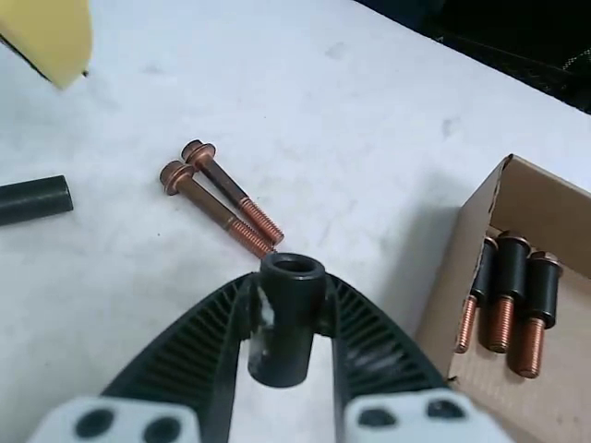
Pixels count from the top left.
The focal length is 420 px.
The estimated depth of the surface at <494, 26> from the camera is 21.9 inches.
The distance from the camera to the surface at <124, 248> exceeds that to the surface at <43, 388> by 1.7 inches.
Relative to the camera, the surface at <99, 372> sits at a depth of 6.6 inches.
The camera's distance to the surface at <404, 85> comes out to 13.8 inches.
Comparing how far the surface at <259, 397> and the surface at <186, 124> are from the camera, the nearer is the surface at <259, 397>.
